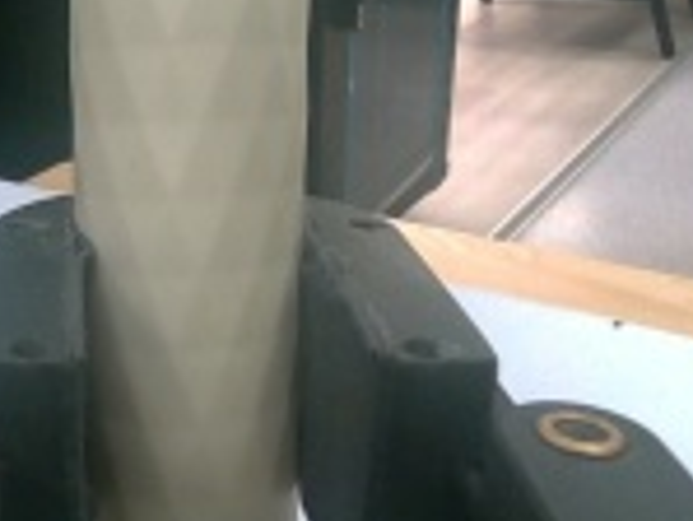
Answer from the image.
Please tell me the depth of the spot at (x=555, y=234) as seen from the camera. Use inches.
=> 85.9 inches
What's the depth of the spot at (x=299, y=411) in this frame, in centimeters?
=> 9.7 centimeters
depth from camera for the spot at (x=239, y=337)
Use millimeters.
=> 91 millimeters
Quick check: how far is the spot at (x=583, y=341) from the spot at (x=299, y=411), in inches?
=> 15.0 inches
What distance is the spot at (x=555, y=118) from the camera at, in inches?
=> 112.9 inches
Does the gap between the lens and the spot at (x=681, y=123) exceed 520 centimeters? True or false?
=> false
